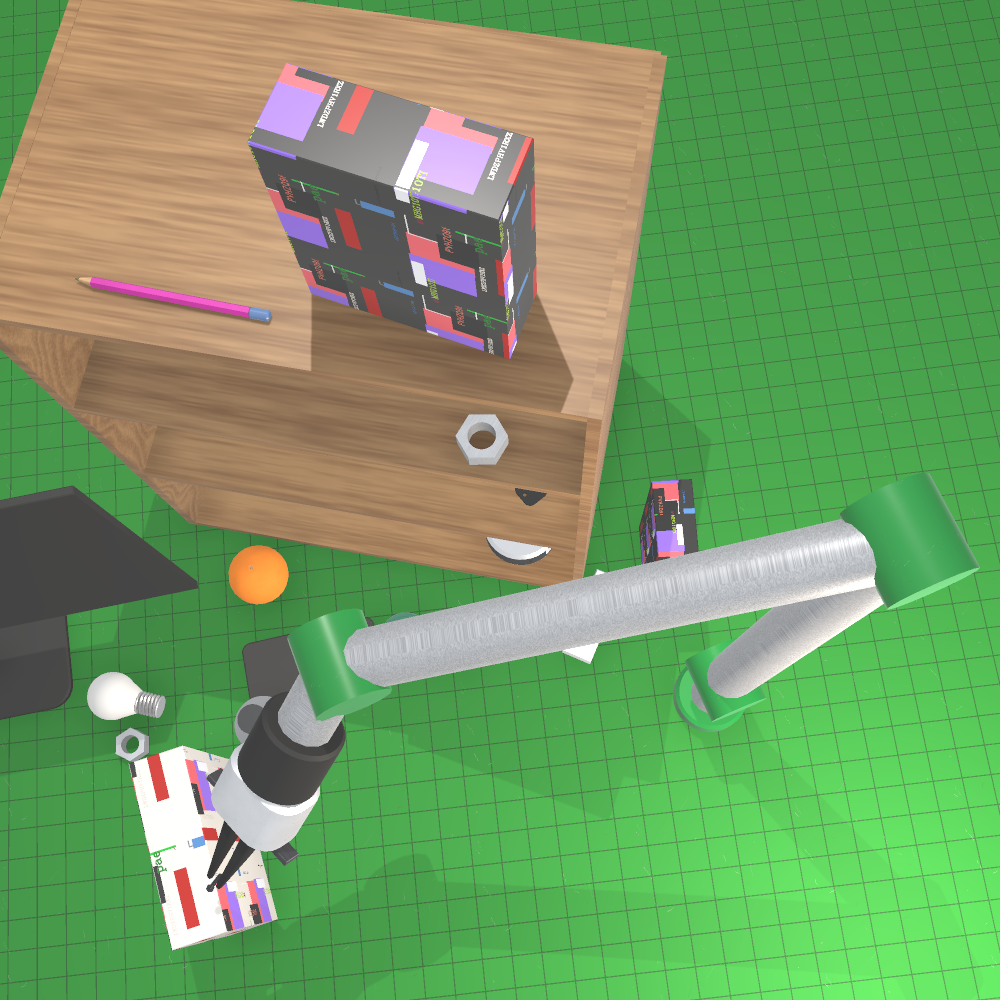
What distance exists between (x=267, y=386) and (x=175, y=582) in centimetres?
31.9

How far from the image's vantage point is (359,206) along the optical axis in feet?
2.310

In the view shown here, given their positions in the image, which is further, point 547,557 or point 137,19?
point 547,557

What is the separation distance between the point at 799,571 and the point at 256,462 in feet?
2.157

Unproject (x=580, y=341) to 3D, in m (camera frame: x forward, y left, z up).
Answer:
(0.846, -0.057, 0.112)

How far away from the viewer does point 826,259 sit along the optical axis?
1.493m

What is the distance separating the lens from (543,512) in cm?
120.6

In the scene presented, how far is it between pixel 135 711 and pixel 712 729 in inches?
25.23

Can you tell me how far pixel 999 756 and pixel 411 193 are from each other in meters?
0.994

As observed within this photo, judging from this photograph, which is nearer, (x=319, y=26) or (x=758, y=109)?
(x=319, y=26)

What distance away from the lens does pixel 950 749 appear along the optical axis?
1.319m

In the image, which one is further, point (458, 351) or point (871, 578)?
point (458, 351)

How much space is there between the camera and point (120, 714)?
1.330 m

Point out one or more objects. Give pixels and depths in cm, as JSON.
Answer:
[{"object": "bulb", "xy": [121, 698], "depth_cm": 132.4}, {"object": "nut", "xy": [476, 426], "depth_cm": 101.9}]

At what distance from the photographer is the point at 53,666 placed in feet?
4.509

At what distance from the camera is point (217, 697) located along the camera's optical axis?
53.82 inches

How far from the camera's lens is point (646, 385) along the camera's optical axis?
145.5 cm

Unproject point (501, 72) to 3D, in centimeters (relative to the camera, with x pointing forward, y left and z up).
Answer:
(91.1, -0.1, 32.7)
